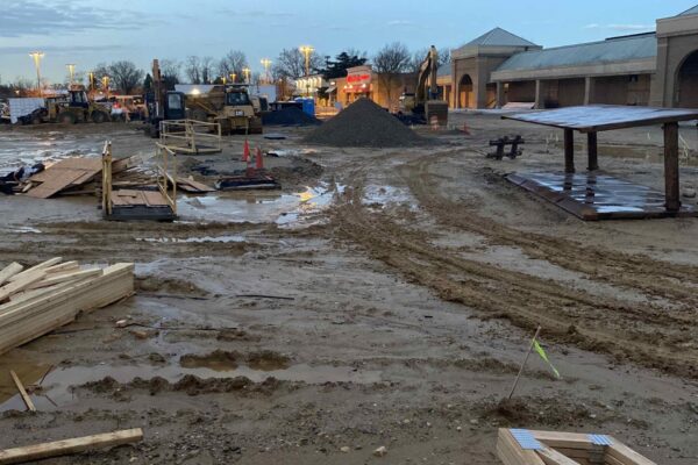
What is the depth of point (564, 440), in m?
3.45
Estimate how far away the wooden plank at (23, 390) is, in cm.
530.9
